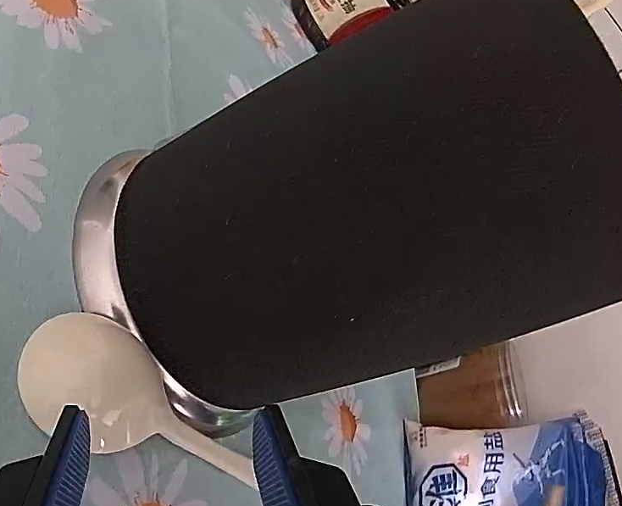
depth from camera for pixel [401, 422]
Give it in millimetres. 352 millimetres.
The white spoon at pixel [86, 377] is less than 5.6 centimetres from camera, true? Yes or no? No.
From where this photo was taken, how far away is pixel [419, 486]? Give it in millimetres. 324 millimetres.
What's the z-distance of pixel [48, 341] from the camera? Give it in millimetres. 131 millimetres.
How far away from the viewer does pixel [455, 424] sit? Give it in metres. 0.362 metres.
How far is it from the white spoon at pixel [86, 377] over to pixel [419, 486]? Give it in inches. 10.4 inches.
